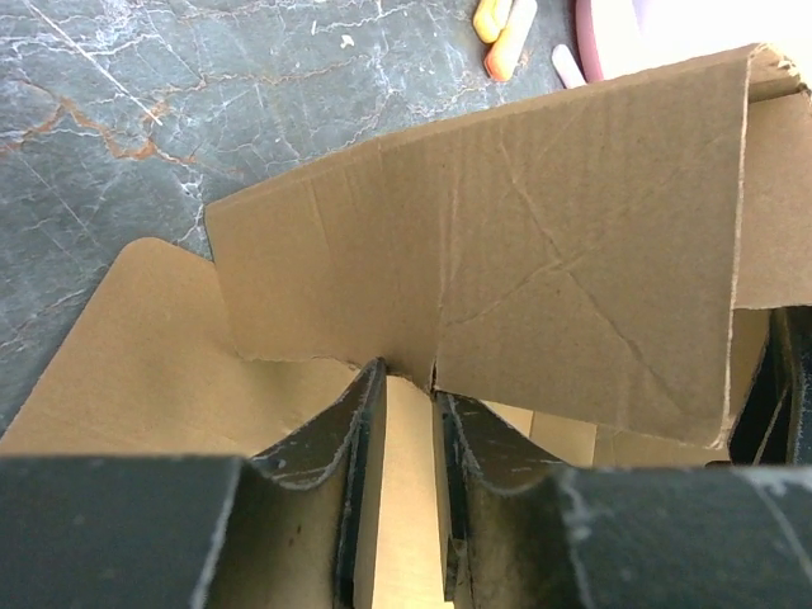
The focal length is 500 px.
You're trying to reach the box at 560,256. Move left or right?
right
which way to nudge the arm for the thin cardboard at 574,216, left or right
right
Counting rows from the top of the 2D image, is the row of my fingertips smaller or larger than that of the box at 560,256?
larger
